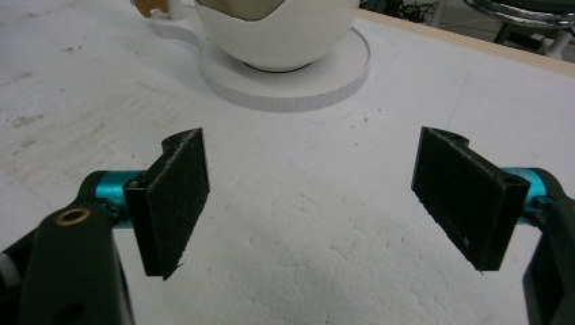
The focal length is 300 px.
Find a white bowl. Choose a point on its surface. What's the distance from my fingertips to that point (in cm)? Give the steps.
Where the fingertips would meet: pixel (310, 179), depth: about 11.2 cm
White bowl: pixel (278, 37), depth: about 21.0 cm
Forward = object depth - fingertip depth = 21.0 - 11.2 = 9.8 cm
Right of the fingertips: about -1.5 cm
Down from the fingertips: about -9.6 cm
Distance = sqrt(forward^2 + right^2 + down^2) = sqrt(9.8^2 + (-1.5)^2 + (-9.6)^2) = 13.8 cm
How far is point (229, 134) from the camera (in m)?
0.226
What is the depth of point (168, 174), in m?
0.083
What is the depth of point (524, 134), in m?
0.229
